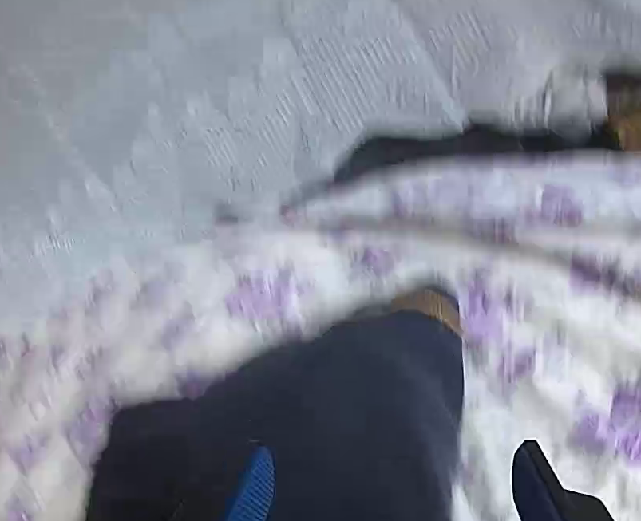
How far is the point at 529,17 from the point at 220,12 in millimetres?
333

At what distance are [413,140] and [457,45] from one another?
117 millimetres

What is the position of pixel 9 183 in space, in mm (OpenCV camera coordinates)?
(-527, -146, 706)

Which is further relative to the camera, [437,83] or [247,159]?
[247,159]

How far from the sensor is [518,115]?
45.0 cm

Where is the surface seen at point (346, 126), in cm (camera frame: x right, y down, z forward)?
(2.6, -15.0, 53.5)

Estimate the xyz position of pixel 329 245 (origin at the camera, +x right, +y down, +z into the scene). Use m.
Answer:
(0.007, -0.012, 0.401)

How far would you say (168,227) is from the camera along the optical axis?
26.73 inches

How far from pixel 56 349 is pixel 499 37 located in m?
0.591

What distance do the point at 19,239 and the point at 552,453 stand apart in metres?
0.854

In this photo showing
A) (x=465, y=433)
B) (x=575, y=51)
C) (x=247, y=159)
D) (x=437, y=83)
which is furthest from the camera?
(x=247, y=159)

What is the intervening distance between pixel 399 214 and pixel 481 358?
0.512ft

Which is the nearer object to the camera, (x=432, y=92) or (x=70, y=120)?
(x=432, y=92)

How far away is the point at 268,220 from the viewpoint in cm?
49.4

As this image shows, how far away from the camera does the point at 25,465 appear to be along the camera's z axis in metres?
0.313

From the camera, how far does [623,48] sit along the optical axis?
36.3 centimetres

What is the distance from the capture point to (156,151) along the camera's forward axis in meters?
0.623

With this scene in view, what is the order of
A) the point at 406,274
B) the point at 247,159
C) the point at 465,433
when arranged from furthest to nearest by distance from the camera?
the point at 247,159 > the point at 406,274 > the point at 465,433

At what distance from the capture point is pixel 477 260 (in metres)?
0.290

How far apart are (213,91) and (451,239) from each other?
0.376 metres

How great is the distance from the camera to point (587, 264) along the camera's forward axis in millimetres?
232

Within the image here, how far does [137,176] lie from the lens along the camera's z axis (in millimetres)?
649

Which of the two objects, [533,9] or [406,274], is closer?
[406,274]
